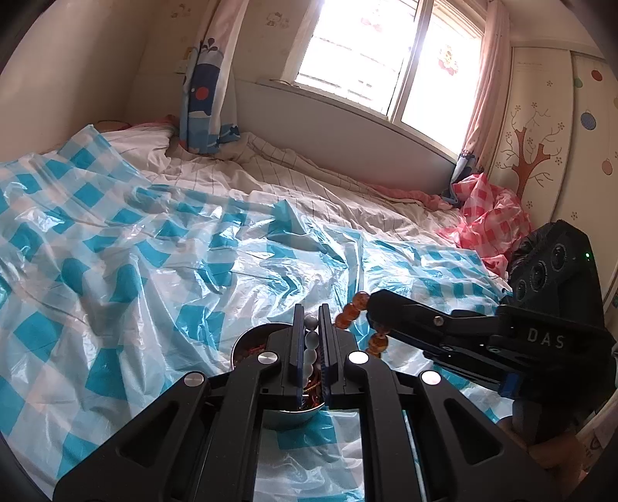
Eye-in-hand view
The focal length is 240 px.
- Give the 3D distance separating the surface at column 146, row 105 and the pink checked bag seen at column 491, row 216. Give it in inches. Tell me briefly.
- Around 69.4 inches, point to point.
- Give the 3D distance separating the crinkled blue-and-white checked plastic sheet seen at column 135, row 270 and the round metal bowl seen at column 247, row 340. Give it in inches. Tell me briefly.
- Around 6.5 inches, point to point.
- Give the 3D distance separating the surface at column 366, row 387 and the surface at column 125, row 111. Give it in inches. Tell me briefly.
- Around 53.3 inches, point to point.
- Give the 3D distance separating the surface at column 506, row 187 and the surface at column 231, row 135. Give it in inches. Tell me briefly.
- Around 70.3 inches, point to point.
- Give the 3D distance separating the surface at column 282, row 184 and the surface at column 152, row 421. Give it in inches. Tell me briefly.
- Around 34.2 inches, point to point.
